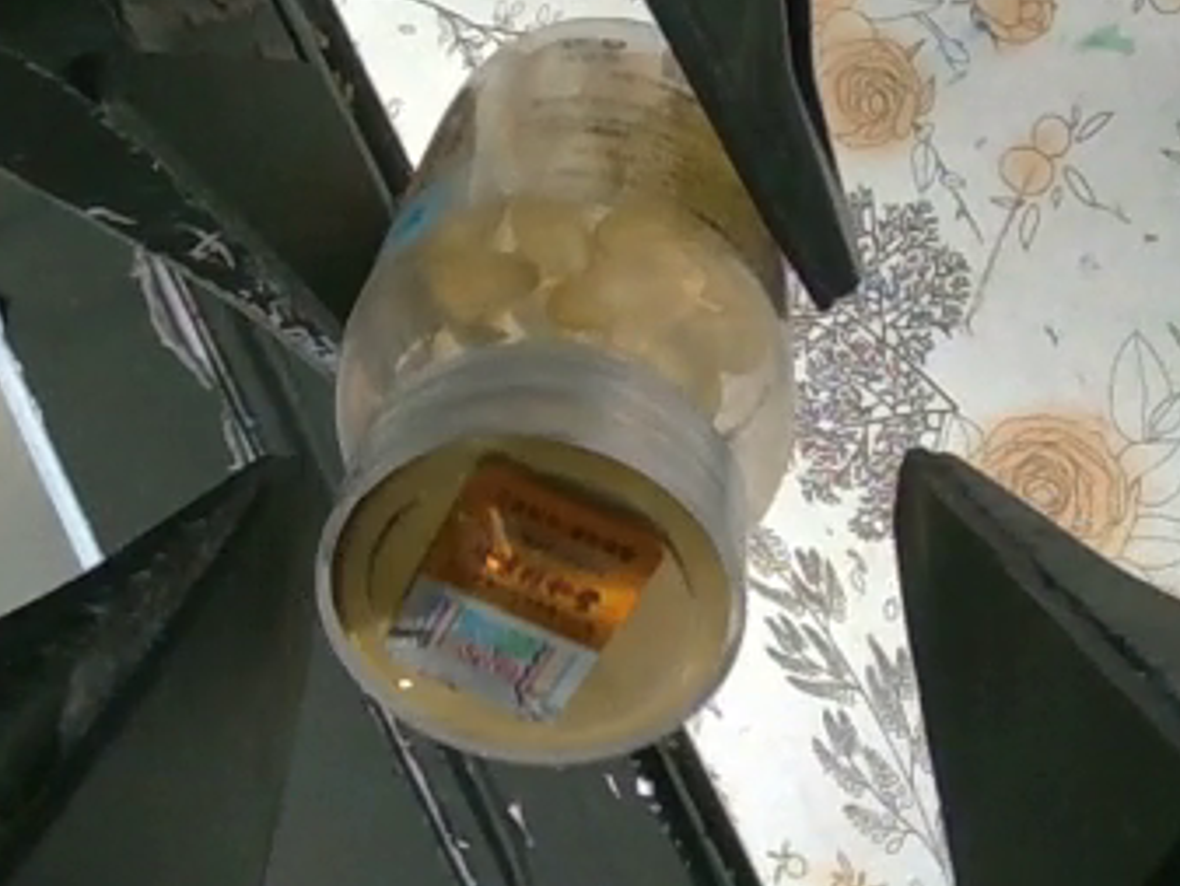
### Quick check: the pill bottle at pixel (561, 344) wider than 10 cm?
no

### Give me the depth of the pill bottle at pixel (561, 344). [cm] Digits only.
14.1

